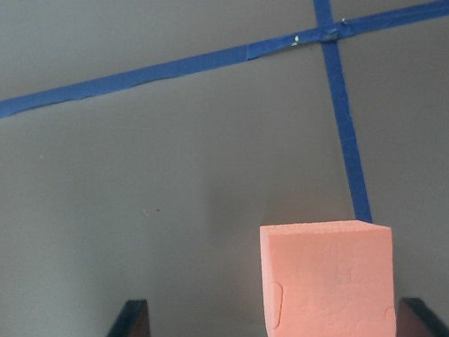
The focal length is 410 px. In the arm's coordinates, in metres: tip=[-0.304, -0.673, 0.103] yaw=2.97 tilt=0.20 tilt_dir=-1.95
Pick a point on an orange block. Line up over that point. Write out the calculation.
Orange block: pixel (328, 287)
Where the gripper would land: (265, 292)
Gap right in the image: about 0.029 m
Gap up in the image: about 0.002 m
Image right, in the arm's axes = (cos(yaw), sin(yaw)) = (cos(2.97), sin(2.97)) = (-0.985, 0.171)
Image up, in the arm's axes = (-sin(yaw), cos(yaw)) = (-0.171, -0.985)
Move = gap right * image right + gap up * image up = 0.029 * (-0.985, 0.171) + 0.002 * (-0.171, -0.985) = (-0.029, 0.003) m
Goal = tip + move = (-0.304, -0.673) + (-0.029, 0.003) = (-0.333, -0.670) m
Distance to move = sqrt((-0.029)^2 + 0.003^2) = 0.029 m
Lined up to begin with (within 0.02 m)? 0.029 >= 0.02, so no
